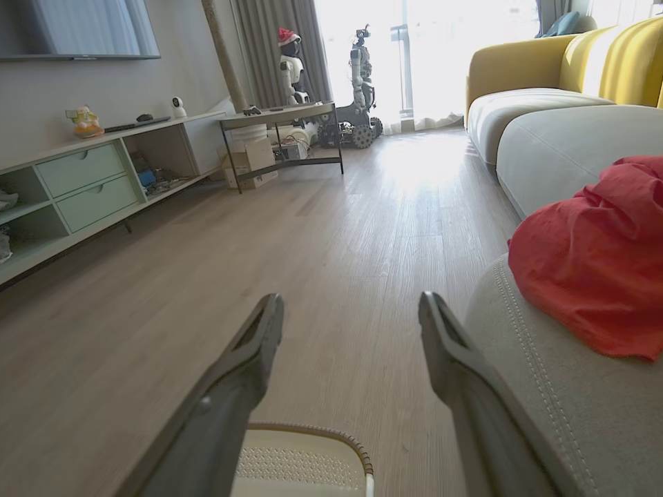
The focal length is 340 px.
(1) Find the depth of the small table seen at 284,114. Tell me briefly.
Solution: The camera is 2.17 meters from the small table seen at 284,114.
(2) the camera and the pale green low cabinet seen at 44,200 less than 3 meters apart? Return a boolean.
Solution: true
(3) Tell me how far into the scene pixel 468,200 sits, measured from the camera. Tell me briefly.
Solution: 1.62 meters or so.
